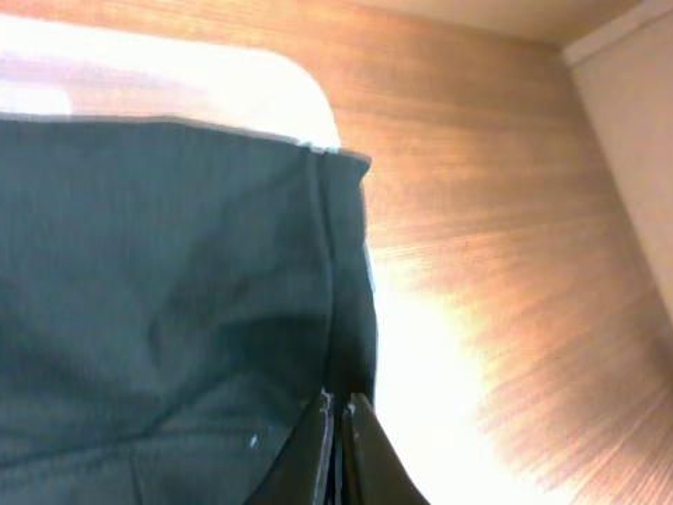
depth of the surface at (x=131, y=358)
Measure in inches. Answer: 9.1 inches
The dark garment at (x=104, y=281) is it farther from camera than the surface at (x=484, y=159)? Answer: no
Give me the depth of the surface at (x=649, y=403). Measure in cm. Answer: 54.0 centimetres
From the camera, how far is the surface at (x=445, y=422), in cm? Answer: 35.5 centimetres
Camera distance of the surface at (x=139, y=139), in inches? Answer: 10.3 inches
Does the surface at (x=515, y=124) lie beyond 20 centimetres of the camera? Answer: yes
